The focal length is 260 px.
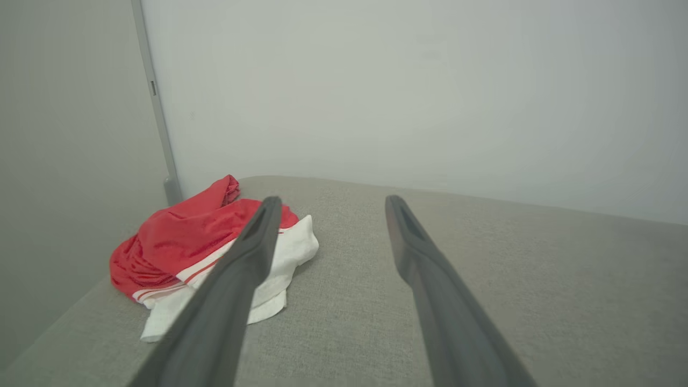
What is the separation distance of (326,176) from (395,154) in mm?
197

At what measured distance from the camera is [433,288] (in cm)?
6.8

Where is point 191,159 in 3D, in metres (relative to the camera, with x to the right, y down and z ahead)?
(-0.464, -0.077, 0.811)

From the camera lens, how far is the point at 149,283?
266mm

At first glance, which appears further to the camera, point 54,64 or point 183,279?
point 54,64

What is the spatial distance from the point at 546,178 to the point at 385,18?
53.1cm

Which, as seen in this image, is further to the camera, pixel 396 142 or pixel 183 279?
pixel 396 142

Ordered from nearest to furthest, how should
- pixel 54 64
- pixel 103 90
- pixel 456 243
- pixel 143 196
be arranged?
pixel 456 243 < pixel 54 64 < pixel 103 90 < pixel 143 196

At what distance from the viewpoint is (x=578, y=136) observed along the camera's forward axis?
579 mm

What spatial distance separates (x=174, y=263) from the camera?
10.51 inches

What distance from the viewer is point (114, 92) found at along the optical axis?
2.032 feet

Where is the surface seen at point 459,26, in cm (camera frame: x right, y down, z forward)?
(24.2, -32.8, 54.2)

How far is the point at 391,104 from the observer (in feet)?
2.07

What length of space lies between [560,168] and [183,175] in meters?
1.05

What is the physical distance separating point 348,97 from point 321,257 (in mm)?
440

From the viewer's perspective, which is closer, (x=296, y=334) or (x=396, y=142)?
(x=296, y=334)

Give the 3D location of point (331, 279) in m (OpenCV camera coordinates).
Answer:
(-0.012, 0.105, 0.293)

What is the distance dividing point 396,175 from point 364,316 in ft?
1.59

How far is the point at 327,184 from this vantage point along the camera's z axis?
0.54m

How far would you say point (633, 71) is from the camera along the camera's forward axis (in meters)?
0.51

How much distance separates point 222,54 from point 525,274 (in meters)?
0.76

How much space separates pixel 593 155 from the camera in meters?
0.59

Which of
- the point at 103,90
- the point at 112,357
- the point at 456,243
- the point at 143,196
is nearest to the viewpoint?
the point at 112,357
